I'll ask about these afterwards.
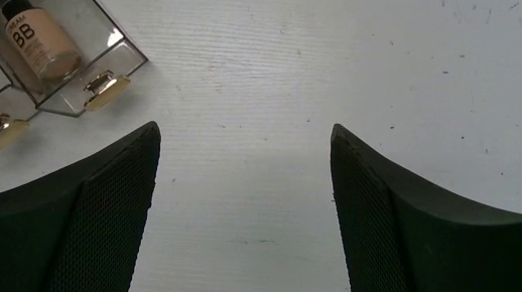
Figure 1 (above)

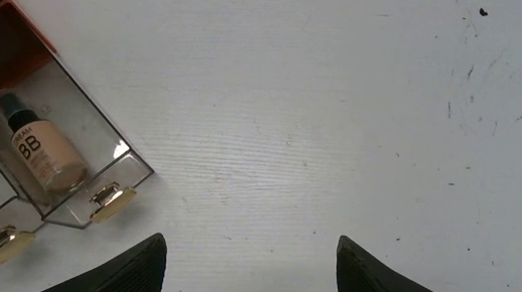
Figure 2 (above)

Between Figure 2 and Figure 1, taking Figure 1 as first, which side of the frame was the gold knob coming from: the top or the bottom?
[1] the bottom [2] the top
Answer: 2
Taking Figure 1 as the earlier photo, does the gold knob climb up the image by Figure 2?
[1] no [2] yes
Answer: 1
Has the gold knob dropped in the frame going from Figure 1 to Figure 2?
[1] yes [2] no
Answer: 1
